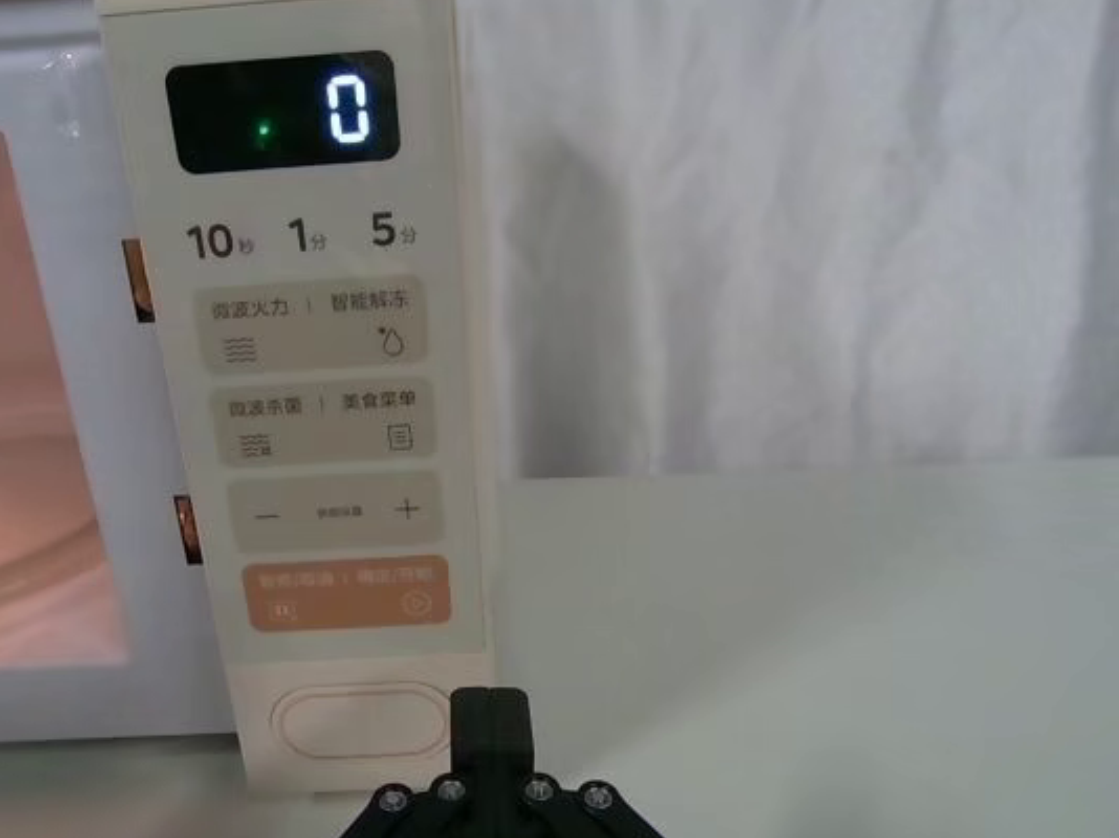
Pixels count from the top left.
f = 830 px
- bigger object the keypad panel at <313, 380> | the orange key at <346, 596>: keypad panel
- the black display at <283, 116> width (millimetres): 24
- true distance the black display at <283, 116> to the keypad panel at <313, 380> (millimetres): 64
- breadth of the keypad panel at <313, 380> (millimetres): 80
